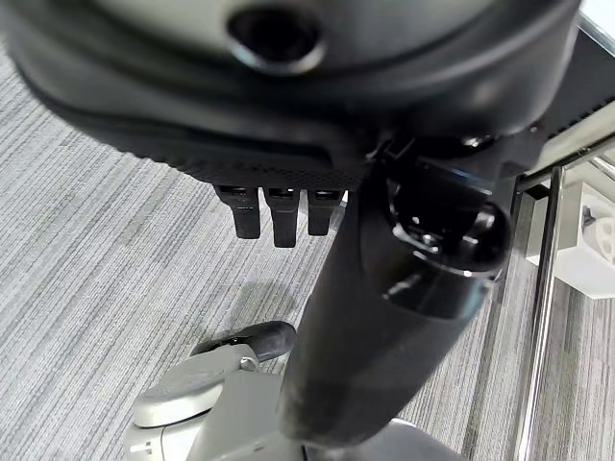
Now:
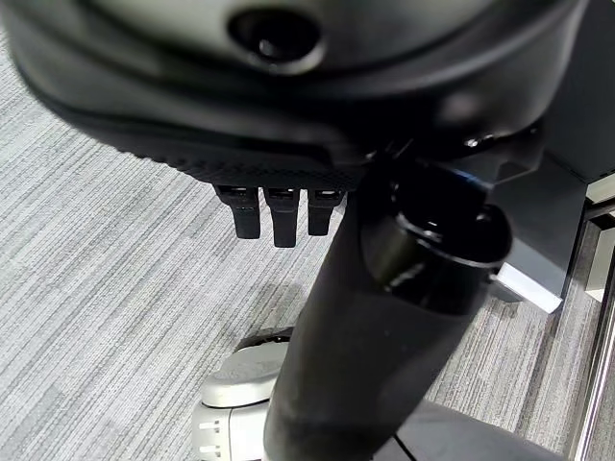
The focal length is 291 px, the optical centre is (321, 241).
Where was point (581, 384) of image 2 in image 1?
[527, 346]
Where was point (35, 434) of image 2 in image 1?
out of view
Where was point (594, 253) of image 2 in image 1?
[530, 221]
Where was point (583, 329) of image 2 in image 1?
[526, 294]
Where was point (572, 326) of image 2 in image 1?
[516, 291]
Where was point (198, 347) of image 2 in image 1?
[148, 360]
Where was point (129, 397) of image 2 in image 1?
[75, 423]
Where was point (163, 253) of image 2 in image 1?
[97, 264]
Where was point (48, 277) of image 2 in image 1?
out of view
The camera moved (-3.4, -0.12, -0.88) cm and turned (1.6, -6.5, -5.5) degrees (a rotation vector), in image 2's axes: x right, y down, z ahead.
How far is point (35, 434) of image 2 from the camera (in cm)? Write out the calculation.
Match in image 1: out of view, so can't triangulate
Estimated depth ≈ 47.3 cm
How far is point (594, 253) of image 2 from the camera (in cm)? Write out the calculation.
Match in image 1: (530, 221)
Lens distortion: small
Without the rotation = (530, 221) rotated by (-1.6, 6.5, 5.5) degrees = (585, 251)
Disparity in x = 585 - 594 = -9 px, too small to triangulate
Estimated depth ≈ 79.1 cm
